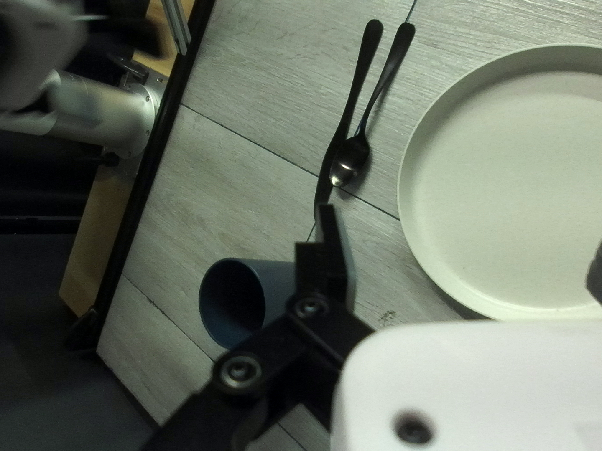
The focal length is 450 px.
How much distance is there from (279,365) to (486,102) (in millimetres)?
432

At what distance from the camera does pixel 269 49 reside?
0.61m

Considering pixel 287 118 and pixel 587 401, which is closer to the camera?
pixel 587 401

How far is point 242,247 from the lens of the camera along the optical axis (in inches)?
24.72

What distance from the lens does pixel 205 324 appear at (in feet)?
1.52

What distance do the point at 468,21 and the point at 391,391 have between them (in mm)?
489

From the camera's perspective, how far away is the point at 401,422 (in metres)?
0.07

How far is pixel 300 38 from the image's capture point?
22.87 inches

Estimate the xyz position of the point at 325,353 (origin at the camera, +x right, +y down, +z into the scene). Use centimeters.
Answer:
(0.5, 2.7, 9.5)

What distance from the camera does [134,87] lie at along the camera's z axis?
2.452ft

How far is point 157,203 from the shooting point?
2.390 feet

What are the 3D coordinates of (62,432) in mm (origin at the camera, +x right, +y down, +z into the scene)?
(-365, 318, 678)

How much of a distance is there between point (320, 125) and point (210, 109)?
0.19m

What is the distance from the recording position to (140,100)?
28.63 inches

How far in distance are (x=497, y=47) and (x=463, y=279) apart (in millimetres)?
234

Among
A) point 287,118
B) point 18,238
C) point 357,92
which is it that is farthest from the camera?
point 18,238

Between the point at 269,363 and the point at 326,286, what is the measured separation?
0.02 meters

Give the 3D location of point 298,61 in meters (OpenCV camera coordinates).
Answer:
(-0.003, -0.212, 0.582)

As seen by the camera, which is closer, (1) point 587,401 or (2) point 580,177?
(1) point 587,401

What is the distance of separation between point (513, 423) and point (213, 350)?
0.63m

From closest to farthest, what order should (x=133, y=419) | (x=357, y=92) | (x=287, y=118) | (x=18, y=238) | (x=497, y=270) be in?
(x=497, y=270) < (x=357, y=92) < (x=287, y=118) < (x=133, y=419) < (x=18, y=238)

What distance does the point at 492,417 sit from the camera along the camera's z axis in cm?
6.7

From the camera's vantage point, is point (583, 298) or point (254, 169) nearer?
point (583, 298)
